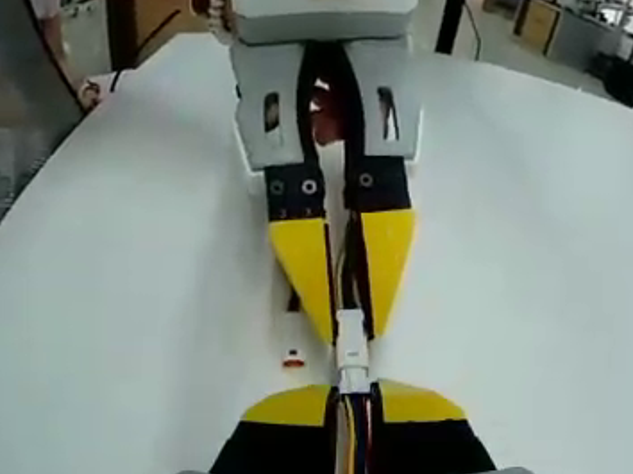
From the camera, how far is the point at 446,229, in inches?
9.0in.

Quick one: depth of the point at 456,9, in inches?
22.9in.

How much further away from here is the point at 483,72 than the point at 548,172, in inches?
7.0in.

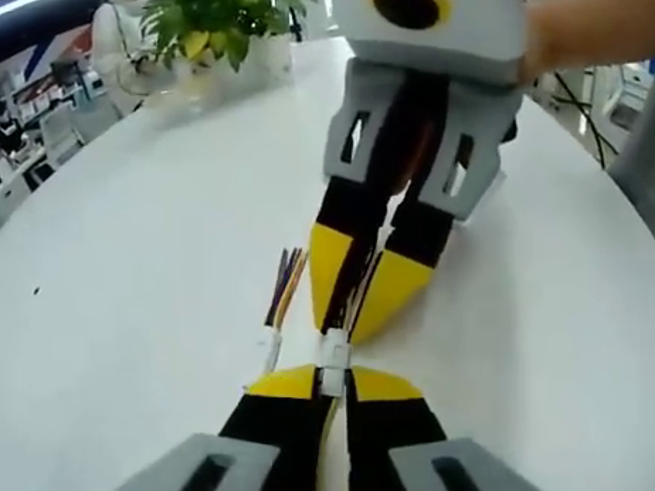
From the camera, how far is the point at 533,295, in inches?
5.4in.

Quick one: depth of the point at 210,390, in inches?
5.2in.

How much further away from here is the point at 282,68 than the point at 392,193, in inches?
16.1in.

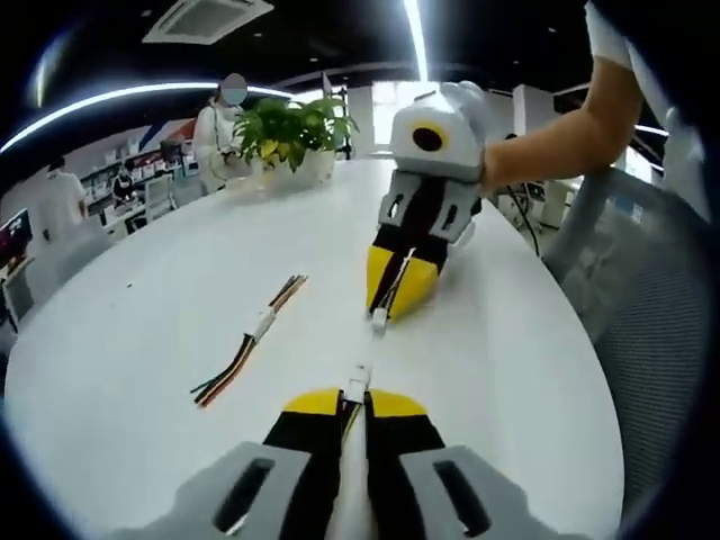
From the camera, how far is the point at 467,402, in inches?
4.6in.

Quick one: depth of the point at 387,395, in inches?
4.0in.

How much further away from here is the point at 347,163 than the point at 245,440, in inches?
49.3in.

